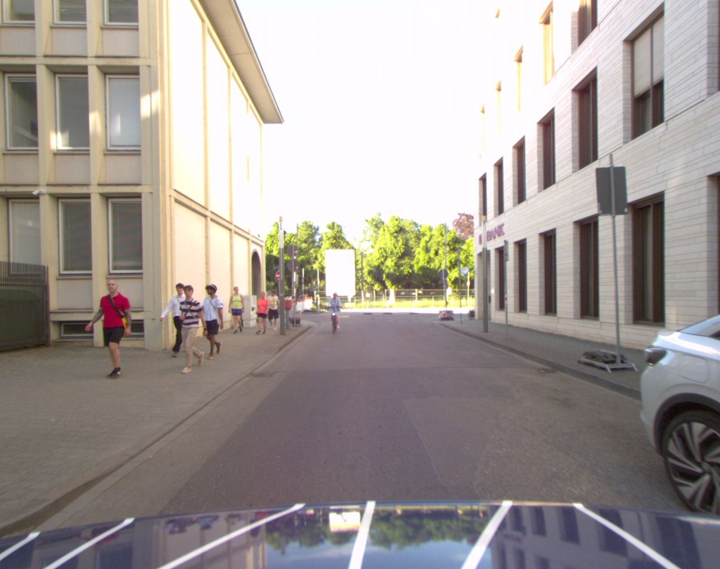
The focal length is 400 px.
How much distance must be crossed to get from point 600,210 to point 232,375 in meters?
8.07

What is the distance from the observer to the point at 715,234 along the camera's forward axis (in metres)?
7.40

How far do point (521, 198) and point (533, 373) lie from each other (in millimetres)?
10487

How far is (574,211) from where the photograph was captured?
1222 cm

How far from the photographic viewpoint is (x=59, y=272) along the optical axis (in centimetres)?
1098

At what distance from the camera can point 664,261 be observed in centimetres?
907

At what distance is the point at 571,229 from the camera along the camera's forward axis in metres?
12.4

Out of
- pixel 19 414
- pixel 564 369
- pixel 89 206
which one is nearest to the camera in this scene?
pixel 19 414

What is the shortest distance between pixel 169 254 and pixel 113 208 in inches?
90.5

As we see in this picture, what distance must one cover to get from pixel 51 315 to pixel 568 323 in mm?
14848

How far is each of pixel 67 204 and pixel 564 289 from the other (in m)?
14.6

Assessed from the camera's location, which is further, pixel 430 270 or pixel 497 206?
pixel 430 270

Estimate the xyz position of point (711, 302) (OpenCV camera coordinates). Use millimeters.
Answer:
(6702, 348, 7421)

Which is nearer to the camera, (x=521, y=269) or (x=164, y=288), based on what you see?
(x=164, y=288)

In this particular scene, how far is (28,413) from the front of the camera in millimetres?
5731

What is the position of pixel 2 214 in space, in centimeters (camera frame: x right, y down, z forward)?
(-934, -181, 1098)

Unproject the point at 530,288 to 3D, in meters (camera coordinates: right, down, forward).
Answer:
(6.66, 0.15, 15.37)

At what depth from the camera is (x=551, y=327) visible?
13.7 metres

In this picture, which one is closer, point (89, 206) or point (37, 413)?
point (37, 413)

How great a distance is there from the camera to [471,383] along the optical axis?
7.54m

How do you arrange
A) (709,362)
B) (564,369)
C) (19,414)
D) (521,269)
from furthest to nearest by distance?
(521,269), (564,369), (19,414), (709,362)

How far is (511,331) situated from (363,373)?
364 inches

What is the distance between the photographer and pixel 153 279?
1065cm
